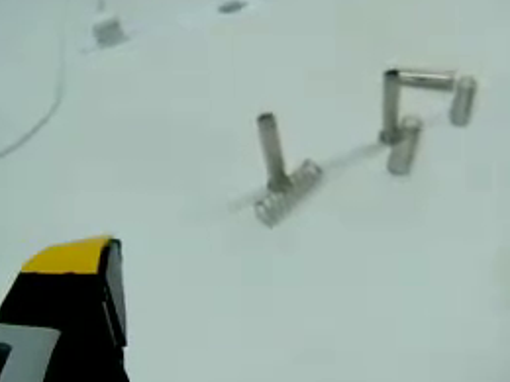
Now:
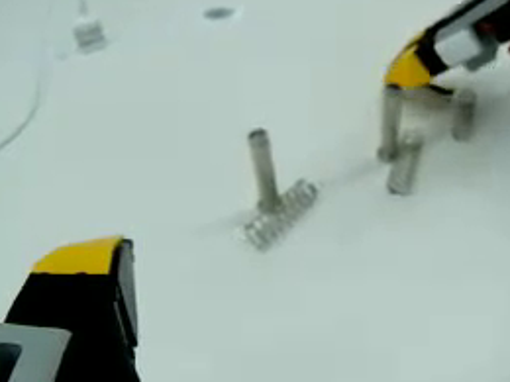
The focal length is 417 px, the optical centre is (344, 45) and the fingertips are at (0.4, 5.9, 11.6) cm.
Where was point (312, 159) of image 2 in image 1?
[318, 141]
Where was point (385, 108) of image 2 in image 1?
[385, 93]
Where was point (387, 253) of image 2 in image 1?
[387, 229]
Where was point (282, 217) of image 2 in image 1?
[289, 196]
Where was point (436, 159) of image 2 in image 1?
[435, 141]
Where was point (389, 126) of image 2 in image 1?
[389, 110]
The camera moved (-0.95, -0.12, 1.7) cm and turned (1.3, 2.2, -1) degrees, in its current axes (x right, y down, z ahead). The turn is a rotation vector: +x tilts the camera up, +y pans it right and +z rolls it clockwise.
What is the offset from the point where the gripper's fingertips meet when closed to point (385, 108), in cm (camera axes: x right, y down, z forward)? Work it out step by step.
Same point in image 1: (385, 93)
Lens distortion: small
With the camera's turn undone = (385, 93) rotated by (-1.3, -2.2, 1) degrees = (368, 103)
Disparity in x = 368 - 385 = -17 px
Pixels from centre = 368 - 344 = 24 px
Depth = (focal length × move right - pixels from centre × move ahead) / disparity = (417 × (-0.95) - 24 × 1.7) / (-17) = (-396.15 - 40.8) / (-17) = -436.95 / (-17) = 25.7 cm
Right of the camera = (x - centre x) × depth / focal length = (385 - 344) × 25.7 / 417 = 2.5 cm
Down from the camera = (y - centre y) × depth / focal length = (108 - 45) × 25.7 / 417 = 3.9 cm
From the fingertips = (right, down, depth) - fingertips = (2.5, 3.9, 25.7) - (0.4, 5.9, 11.6) = (2.1, -2.0, 14.1) cm
Would closing now pinch that exact spot? no
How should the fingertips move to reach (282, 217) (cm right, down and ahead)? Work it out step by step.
Same point in image 1: (289, 196)
Lens distortion: too large to triangulate
Estimated depth ≈ 23.6 cm
Right of the camera ≈ -3.8 cm
Down from the camera ≈ 10.5 cm
From the fingertips = (right, down, depth) - fingertips = (-3.8, 10.5, 23.6) - (0.4, 5.9, 11.6) = (-4.2, 4.6, 12.0) cm
Would closing now pinch that exact spot? no
